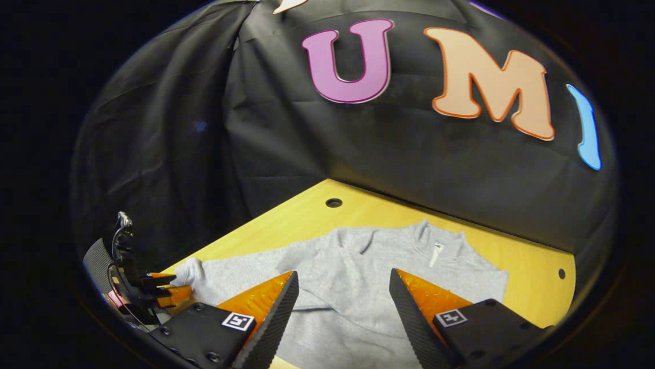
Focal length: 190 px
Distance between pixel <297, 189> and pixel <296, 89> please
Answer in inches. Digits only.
16.7
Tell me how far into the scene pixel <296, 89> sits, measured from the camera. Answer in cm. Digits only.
51.6
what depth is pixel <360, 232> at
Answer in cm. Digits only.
38.5
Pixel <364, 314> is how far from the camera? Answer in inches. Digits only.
8.2
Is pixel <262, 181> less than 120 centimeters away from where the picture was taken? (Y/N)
Y
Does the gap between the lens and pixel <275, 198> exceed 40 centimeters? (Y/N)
Y
